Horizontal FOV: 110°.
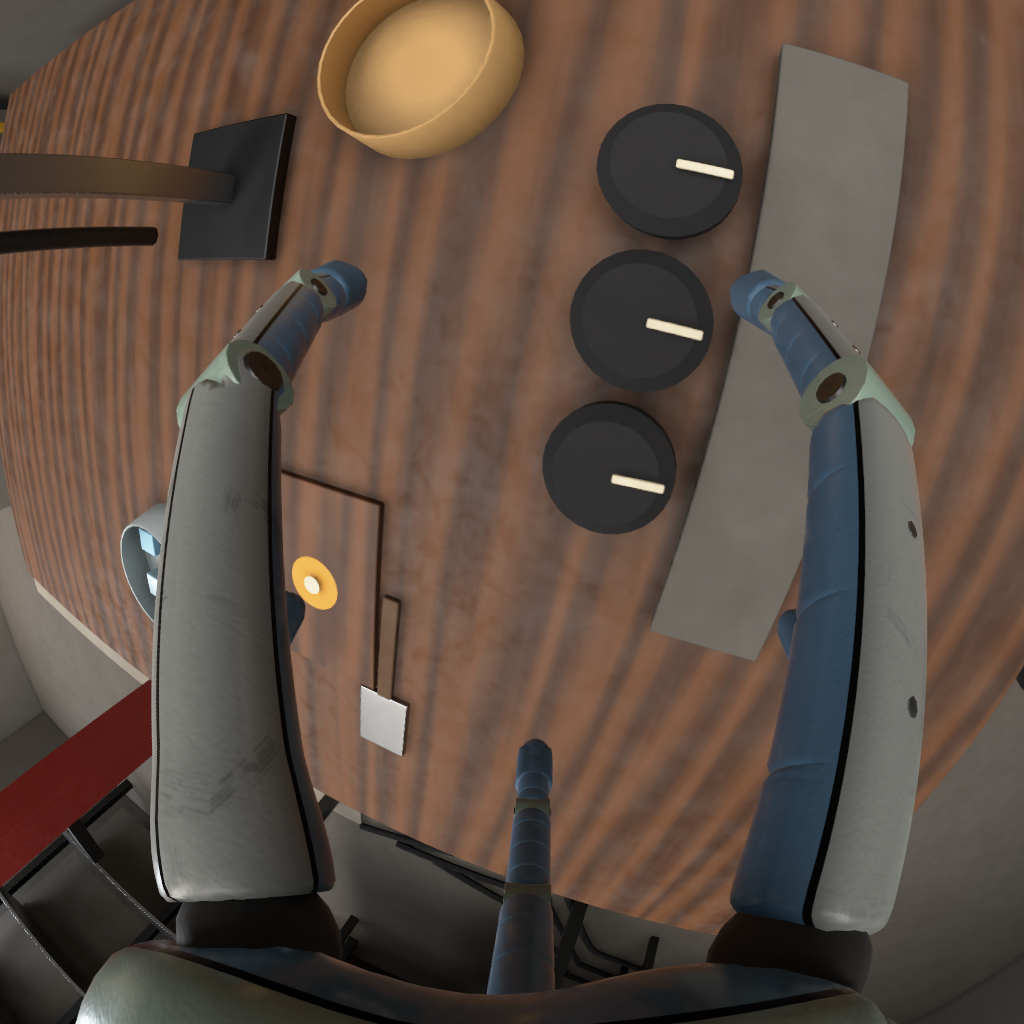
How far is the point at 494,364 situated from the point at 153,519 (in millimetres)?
475

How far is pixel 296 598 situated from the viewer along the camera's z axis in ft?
0.613

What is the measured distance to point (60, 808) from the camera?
1441 millimetres

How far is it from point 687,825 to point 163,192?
78.0cm

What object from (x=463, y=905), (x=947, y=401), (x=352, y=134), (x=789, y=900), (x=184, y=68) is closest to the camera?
(x=789, y=900)

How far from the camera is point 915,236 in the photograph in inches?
9.83

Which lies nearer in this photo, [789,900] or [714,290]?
[789,900]

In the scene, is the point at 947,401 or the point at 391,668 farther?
the point at 391,668

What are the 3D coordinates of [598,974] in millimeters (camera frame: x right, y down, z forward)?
(480, 2565, 2144)

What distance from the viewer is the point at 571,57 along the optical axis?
28.2cm

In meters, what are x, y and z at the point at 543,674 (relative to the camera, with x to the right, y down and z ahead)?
(0.029, 0.147, 0.467)

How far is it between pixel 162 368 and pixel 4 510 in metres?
4.460

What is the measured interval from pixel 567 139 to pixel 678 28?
0.405 feet

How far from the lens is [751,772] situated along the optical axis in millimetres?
430

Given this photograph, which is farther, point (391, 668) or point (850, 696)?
point (391, 668)

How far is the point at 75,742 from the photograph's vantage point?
169.1 centimetres

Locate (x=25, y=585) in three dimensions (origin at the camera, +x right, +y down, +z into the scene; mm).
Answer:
(-4209, 636, 3219)

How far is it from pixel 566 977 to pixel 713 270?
348.0 centimetres

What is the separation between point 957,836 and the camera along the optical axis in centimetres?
122.1

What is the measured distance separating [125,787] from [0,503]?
10.380 ft

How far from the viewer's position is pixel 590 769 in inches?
19.32

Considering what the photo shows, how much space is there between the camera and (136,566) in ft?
2.032

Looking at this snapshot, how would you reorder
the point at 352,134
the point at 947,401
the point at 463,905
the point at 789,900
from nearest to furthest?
the point at 789,900 < the point at 947,401 < the point at 352,134 < the point at 463,905
